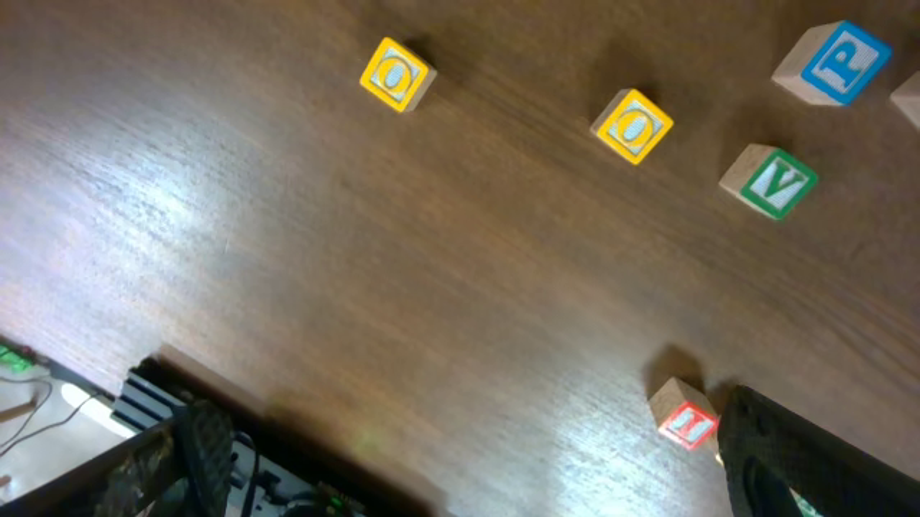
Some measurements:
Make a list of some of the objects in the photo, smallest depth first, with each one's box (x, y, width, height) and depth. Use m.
blue letter block: [801, 22, 90, 83]; 0.231 m
yellow letter block: [591, 89, 83, 76]; 0.255 m
yellow letter block: [359, 37, 78, 75]; 0.263 m

